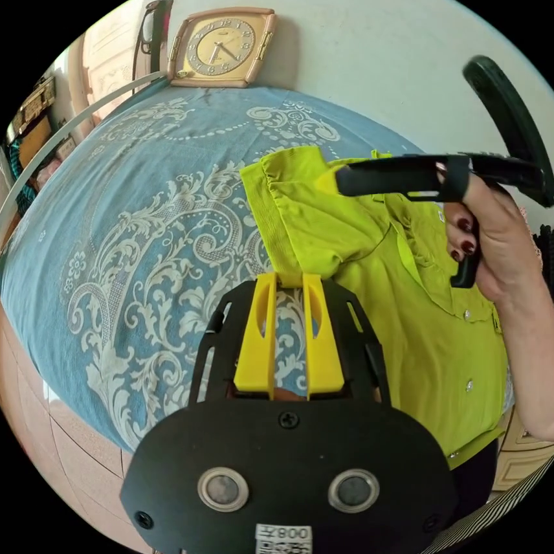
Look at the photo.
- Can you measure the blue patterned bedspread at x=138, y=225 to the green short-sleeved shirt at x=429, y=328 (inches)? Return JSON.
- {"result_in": 20.9}
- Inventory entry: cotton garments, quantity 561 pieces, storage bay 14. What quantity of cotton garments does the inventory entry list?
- The entry lists 561 pieces of cotton garments.
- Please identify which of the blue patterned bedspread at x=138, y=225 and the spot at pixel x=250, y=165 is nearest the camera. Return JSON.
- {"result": "blue patterned bedspread at x=138, y=225"}
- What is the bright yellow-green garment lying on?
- It is lying on a blue cloth with a white ornamental pattern.
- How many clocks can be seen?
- Just one
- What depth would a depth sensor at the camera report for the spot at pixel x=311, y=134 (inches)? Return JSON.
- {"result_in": 16.7}
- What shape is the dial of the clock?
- The clock's dial is round.
